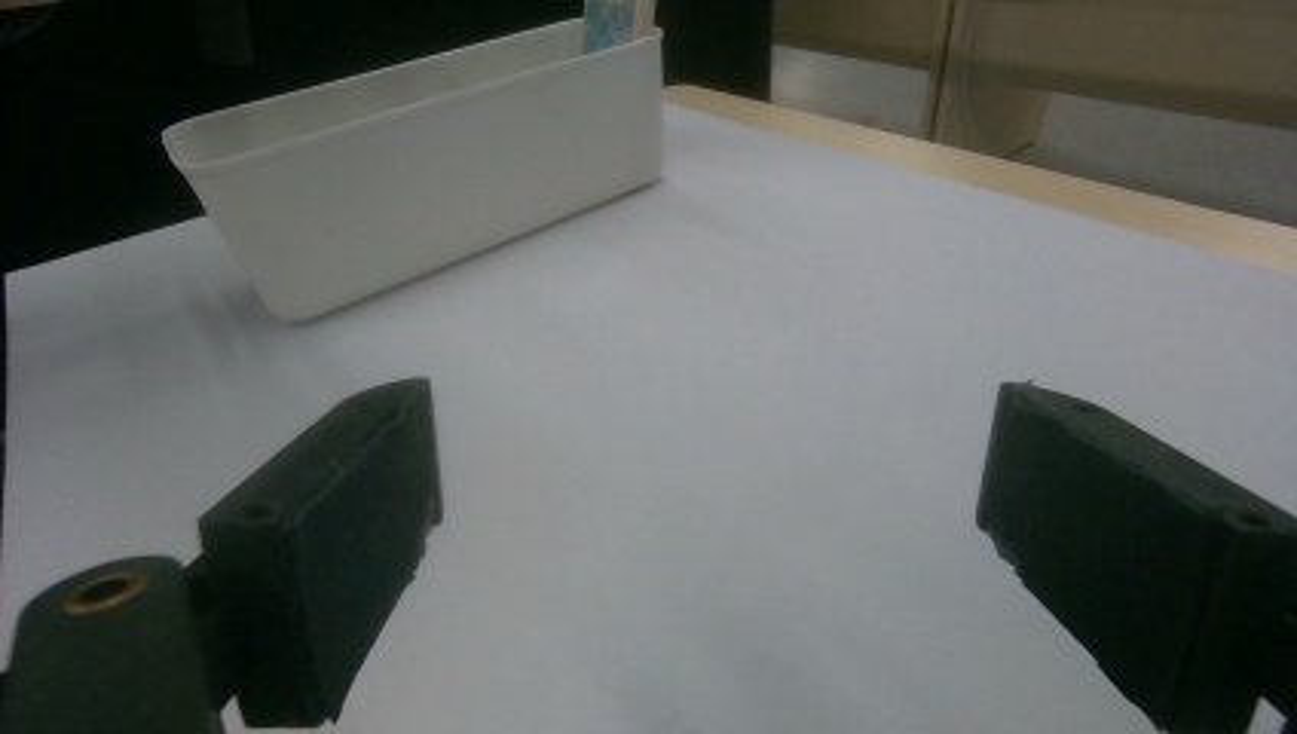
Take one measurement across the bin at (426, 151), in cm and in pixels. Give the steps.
Real size: about 25.7 cm
Edge pixels: (219, 226), (663, 111)
Size in pixels = sqrt((663 - 219)^2 + (226 - 111)^2) = 459 px
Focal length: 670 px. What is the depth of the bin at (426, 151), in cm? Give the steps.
Distance = focal length * real size / size in pixels = 670 * 25.7 / 459 = 37.5 cm
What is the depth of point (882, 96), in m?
2.629
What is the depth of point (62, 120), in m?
0.501
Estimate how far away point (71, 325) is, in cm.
38.4
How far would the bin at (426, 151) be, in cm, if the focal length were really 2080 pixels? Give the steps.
Distance = focal length * real size / size in pixels = 2080 * 25.7 / 459 = 116.5 cm
